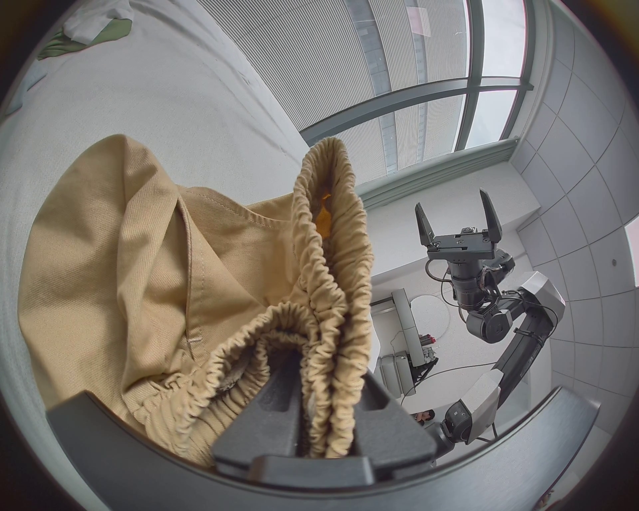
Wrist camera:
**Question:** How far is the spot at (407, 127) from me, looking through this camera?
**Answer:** Maybe 3.8 ft.

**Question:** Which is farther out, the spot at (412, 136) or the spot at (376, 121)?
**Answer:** The spot at (412, 136) is farther.

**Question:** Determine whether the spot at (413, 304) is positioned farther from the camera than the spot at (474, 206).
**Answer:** Yes.

